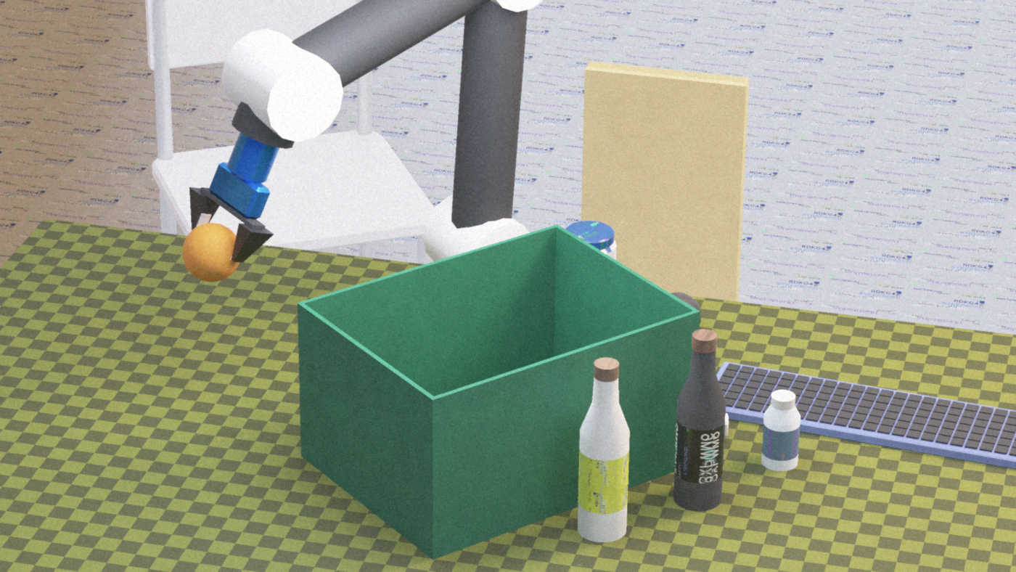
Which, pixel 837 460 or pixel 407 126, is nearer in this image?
pixel 837 460

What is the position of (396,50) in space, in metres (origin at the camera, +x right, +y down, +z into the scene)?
(-0.144, -0.304, 3.915)

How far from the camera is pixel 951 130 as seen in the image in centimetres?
684.6

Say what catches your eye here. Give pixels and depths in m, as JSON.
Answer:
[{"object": "bottle", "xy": [781, 432], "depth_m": 3.825}]

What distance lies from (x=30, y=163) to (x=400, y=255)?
0.930 meters

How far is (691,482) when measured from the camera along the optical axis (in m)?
3.744

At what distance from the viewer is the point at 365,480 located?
12.285 feet

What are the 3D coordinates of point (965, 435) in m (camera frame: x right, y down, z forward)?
(0.588, 0.193, 3.902)

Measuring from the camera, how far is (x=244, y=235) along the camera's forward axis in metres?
3.874

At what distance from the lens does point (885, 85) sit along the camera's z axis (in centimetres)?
707.2

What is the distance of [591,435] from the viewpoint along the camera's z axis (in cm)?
363.5

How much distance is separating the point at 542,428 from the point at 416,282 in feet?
0.994

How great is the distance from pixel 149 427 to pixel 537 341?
52.5cm

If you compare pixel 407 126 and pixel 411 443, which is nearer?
pixel 411 443

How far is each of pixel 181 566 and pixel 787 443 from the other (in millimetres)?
781

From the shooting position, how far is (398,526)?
12.158 feet

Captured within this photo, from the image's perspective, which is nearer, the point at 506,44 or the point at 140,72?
the point at 506,44

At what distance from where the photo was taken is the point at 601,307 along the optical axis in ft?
12.906
